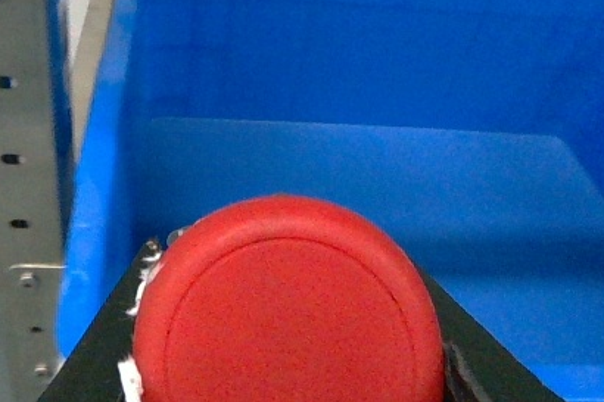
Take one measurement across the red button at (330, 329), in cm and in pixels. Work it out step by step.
Actual size ~ 3.5 cm
Edges: (134, 329), (439, 329)
Size in pixels = 439 - 134 = 305 px
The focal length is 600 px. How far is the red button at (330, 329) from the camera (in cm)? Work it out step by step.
Distance = focal length * actual size / size in pixels = 600 * 3.5 / 305 = 6.9 cm
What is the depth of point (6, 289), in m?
0.395
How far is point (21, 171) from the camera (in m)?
0.338
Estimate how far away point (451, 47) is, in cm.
48.4
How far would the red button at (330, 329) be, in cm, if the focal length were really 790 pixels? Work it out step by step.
Distance = focal length * actual size / size in pixels = 790 * 3.5 / 305 = 9.1 cm
